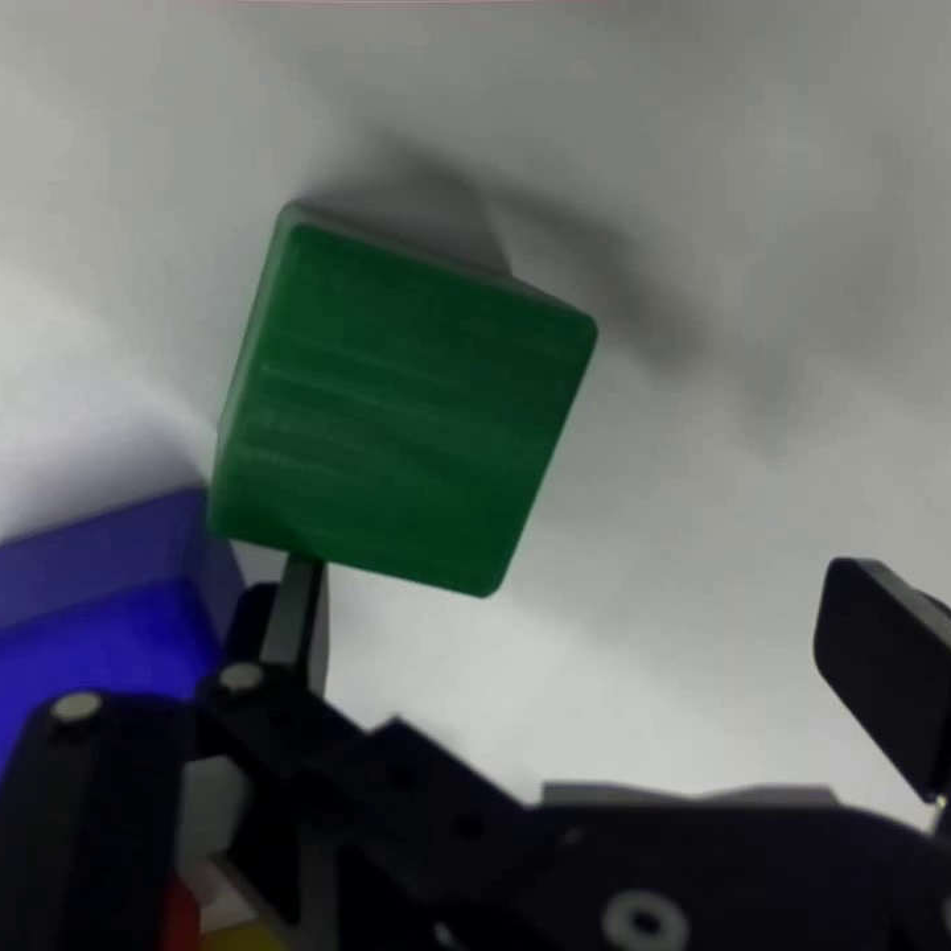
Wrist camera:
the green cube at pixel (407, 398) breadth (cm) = 5.1
